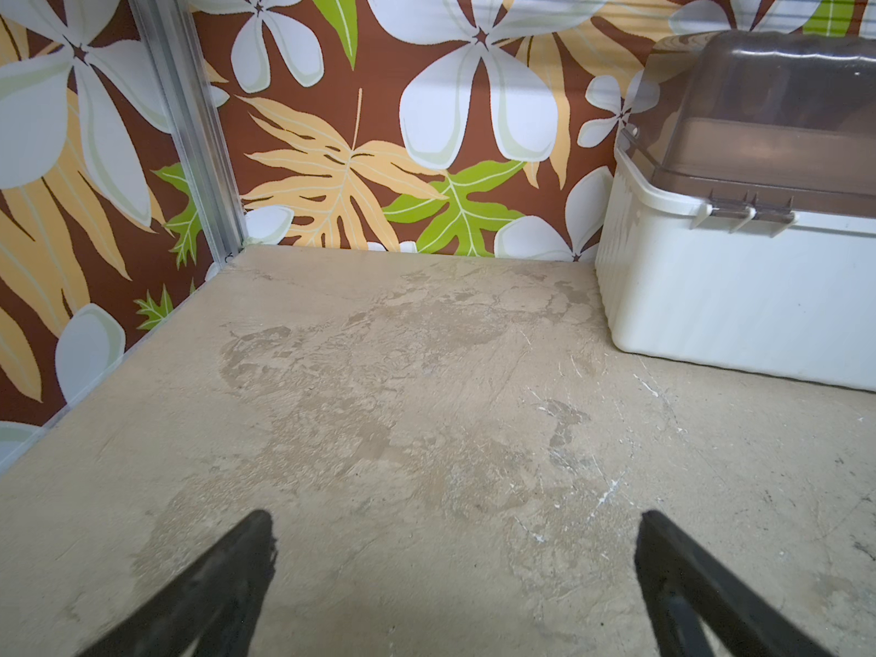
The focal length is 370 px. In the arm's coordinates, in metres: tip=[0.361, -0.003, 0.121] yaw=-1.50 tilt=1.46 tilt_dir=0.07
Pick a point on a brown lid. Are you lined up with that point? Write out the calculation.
Brown lid: pixel (820, 124)
Where the gripper would land if lowered vertically: below the picture
Offset right in the picture ~ 0.219 m
Offset up in the picture ~ 0.194 m
Picture right, in the arm's axes = (cos(yaw), sin(yaw)) = (cos(-1.50), sin(-1.50)) = (0.071, -0.997)
Picture up, in the arm's axes = (-sin(yaw), cos(yaw)) = (0.997, 0.071)
Move = offset right * picture right + offset up * picture up = 0.219 * (0.071, -0.997) + 0.194 * (0.997, 0.071) = (0.209, -0.205) m
Target = tip + move = (0.361, -0.003) + (0.209, -0.205) = (0.570, -0.208) m
Distance to move = sqrt(0.209**2 + (-0.205)**2) = 0.293 m
Lined up (within 0.02 m)? 0.293 >= 0.02, so no
